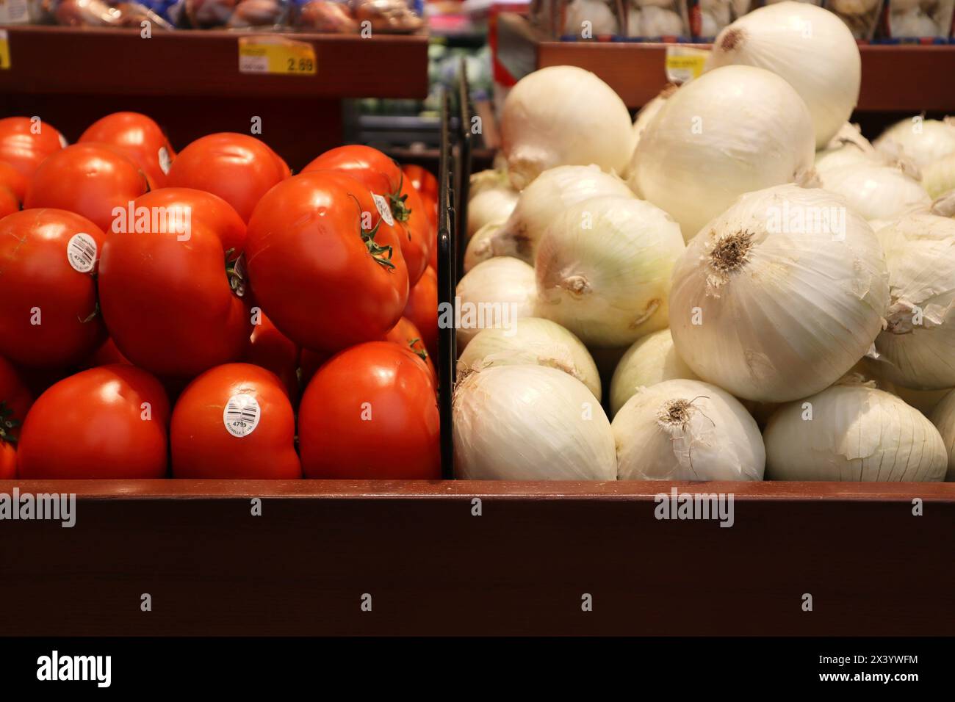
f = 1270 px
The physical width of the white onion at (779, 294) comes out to 9.4 centimeters.
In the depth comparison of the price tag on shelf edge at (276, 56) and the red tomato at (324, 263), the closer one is the red tomato.
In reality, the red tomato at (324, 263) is 8.6 centimeters wide.
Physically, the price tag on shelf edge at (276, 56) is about 5.7 centimeters in length.
